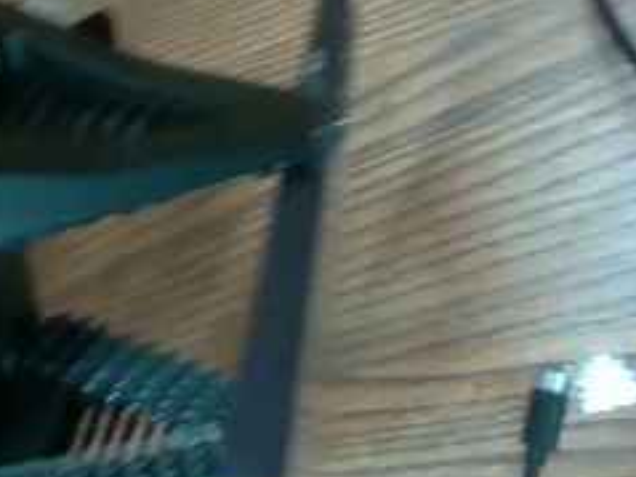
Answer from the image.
<question>Roughly how far is point <411, 435> from point <616, 254> in the actual scene?</question>
<answer>10 cm.</answer>
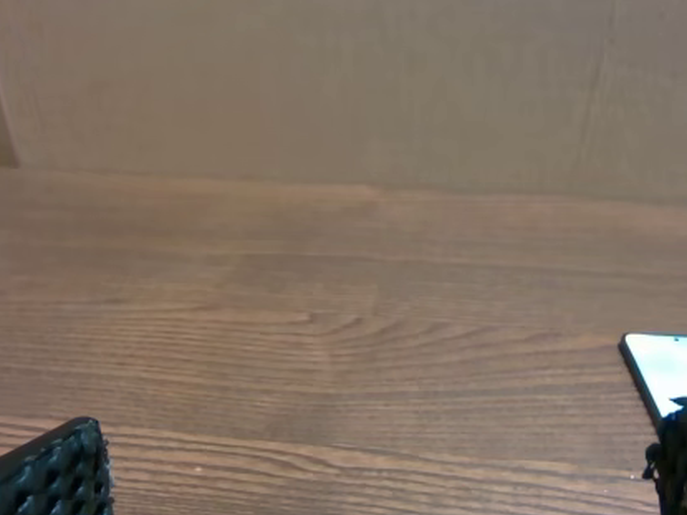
<question>Roughly how far is point <542, 469> from point <12, 467> in the actual scene?</question>
<answer>28 cm.</answer>
